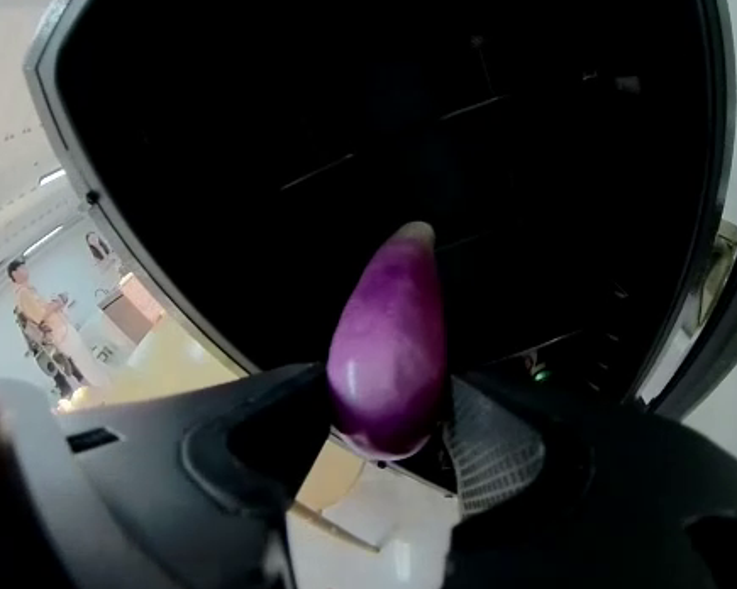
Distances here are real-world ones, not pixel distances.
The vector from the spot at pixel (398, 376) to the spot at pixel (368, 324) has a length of 2 cm.
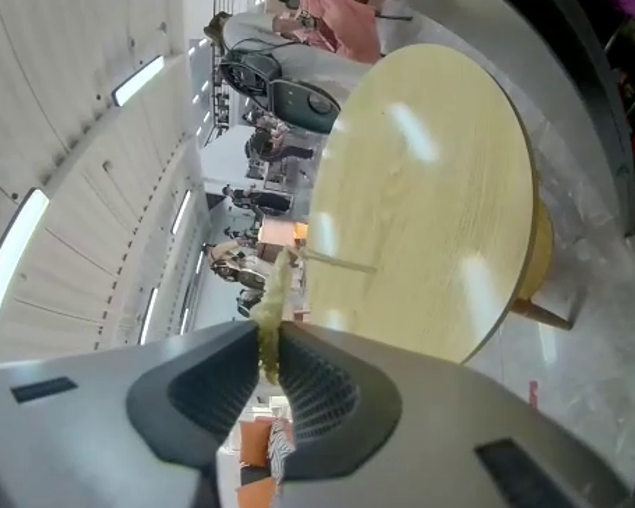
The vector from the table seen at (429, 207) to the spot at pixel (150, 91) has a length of 380 cm.
